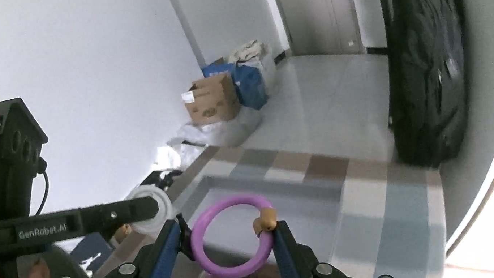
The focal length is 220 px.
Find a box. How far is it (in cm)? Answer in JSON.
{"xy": [211, 101], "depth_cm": 117.0}
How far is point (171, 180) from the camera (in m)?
1.051
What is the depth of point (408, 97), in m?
0.312
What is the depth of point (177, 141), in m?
1.278
